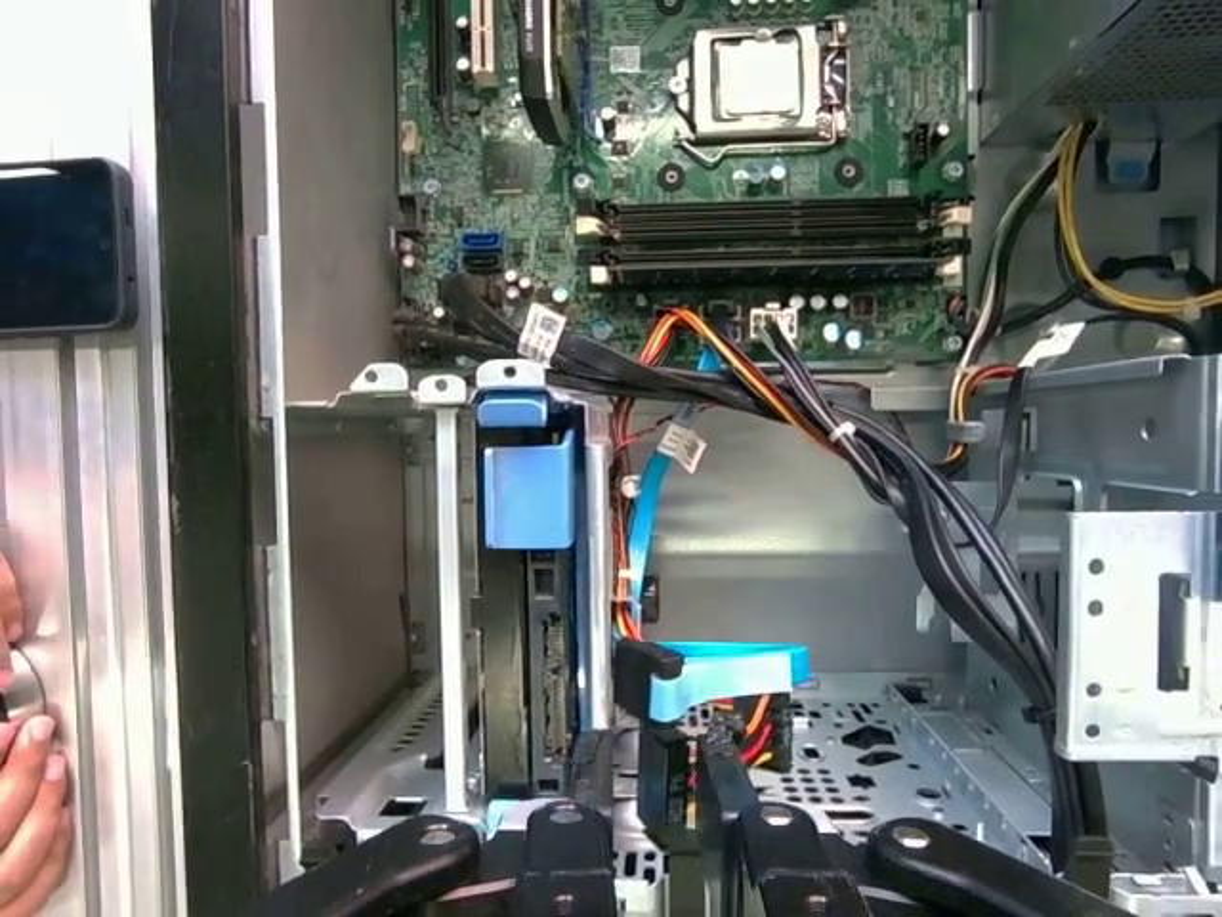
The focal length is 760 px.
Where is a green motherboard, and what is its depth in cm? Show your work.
Position in the image: (821, 228)
Endpoints: (400, 181), (969, 181)
Size in the image = 969 - 400 = 569 px
Physical size ≈ 24.4 cm
Distance = focal length × physical size / size in the image = 760 × 24.4 / 569 = 32.6 cm
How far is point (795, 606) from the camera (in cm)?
34.6
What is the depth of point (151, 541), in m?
0.365
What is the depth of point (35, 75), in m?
0.357
